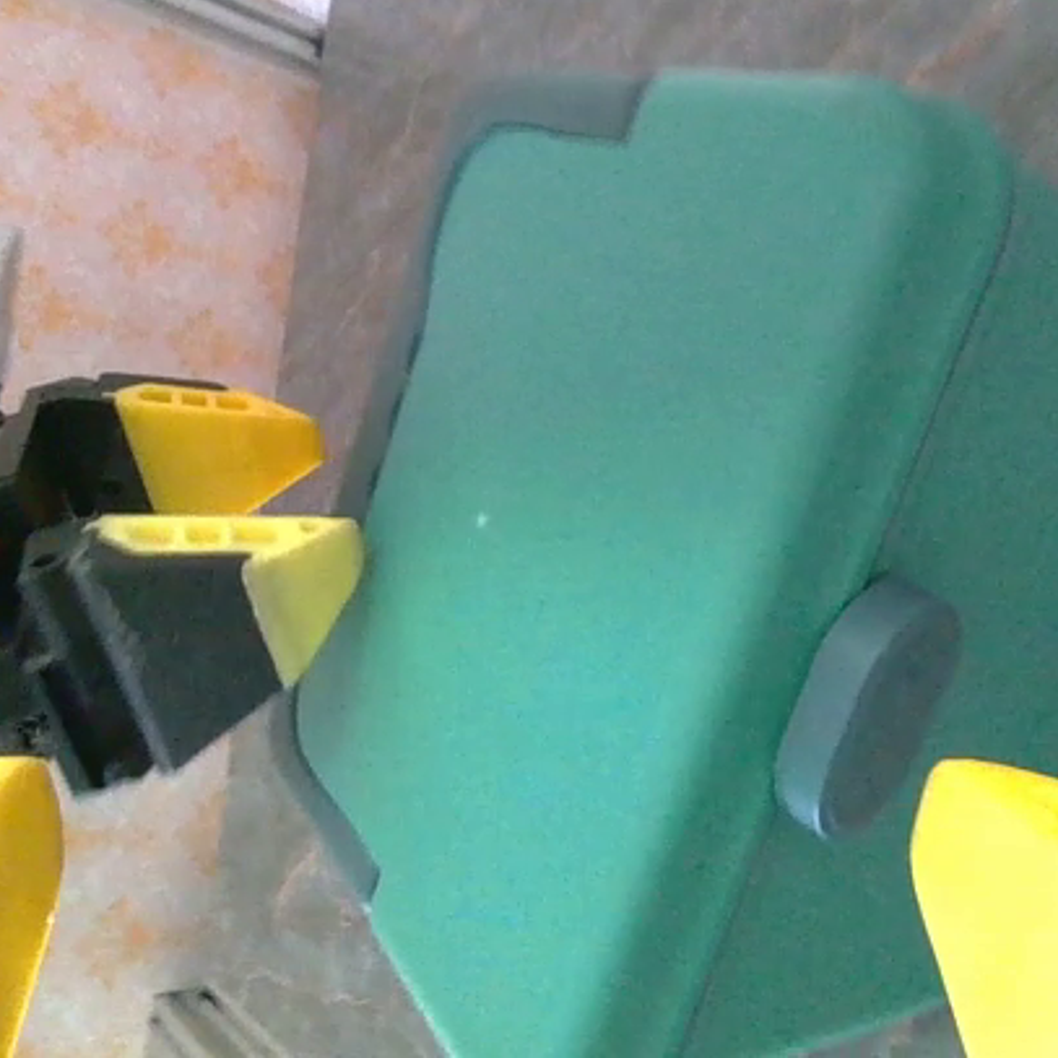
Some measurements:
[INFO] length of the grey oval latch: 5 centimeters
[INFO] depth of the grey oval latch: 17 centimeters
